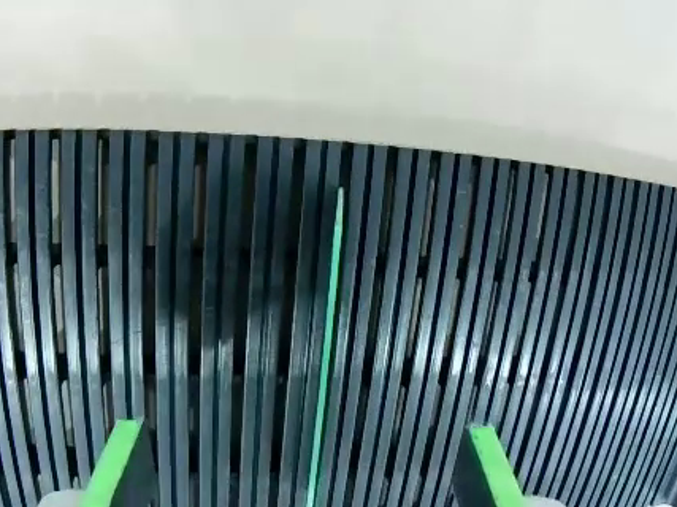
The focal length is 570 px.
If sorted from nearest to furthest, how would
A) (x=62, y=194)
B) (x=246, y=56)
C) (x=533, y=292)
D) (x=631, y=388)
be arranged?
(x=62, y=194), (x=246, y=56), (x=533, y=292), (x=631, y=388)

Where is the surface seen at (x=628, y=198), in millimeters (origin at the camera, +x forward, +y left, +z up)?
(217, -123, 24)

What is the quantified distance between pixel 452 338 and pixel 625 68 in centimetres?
14.6

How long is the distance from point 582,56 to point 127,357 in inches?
8.66

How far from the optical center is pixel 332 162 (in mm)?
186

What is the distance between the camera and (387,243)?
0.201 meters

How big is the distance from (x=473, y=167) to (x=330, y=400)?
0.333 feet

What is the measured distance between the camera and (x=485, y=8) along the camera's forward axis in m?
0.205

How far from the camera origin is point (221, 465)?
20.6cm

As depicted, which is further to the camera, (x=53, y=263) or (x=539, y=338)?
(x=539, y=338)

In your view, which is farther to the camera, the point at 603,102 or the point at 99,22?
the point at 603,102

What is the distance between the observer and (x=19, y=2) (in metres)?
0.166

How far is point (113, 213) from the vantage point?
0.572 ft

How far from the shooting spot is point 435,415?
22.5 cm

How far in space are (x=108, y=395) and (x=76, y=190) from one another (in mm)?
76

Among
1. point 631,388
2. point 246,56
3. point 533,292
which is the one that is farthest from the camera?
point 631,388

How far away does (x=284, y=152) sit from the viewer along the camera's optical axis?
0.600 ft

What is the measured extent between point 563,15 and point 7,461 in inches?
11.44

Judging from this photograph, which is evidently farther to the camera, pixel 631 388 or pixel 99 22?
pixel 631 388

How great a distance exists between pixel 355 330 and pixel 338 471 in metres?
0.062

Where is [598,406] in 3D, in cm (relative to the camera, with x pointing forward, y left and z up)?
(24.0, -12.3, -7.0)

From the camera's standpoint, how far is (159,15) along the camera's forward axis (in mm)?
180

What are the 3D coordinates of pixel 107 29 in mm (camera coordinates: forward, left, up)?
(177, 80, 80)
